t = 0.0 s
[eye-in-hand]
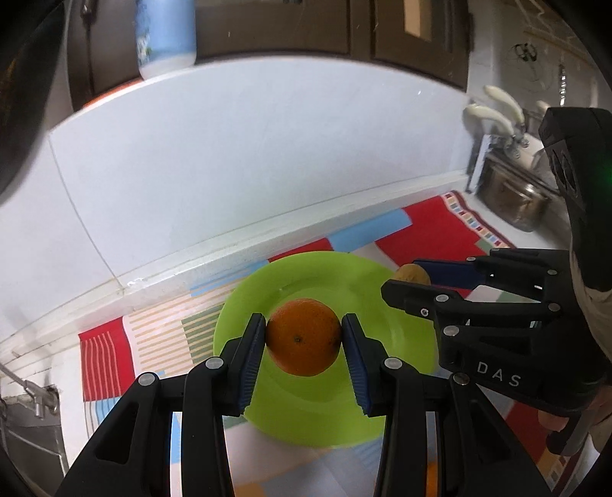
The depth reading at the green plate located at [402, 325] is two hundred twenty-four millimetres.
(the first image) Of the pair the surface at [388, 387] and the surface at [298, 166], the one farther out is the surface at [298, 166].
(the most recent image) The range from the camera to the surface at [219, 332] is two hundred fourteen millimetres.
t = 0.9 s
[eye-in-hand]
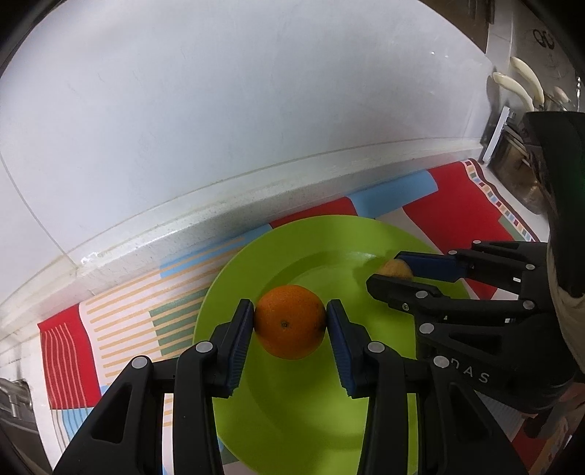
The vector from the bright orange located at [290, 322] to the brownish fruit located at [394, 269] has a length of eighty-six millimetres.
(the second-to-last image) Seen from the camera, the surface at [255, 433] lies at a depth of one hundred sixty millimetres.
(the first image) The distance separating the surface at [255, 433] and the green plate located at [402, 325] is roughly one hundred seventy-nine millimetres.
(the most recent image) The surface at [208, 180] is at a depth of one hundred sixty-one millimetres.
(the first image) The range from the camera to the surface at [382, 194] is three hundred forty-seven millimetres.
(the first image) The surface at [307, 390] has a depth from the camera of one hundred eighty-eight millimetres.
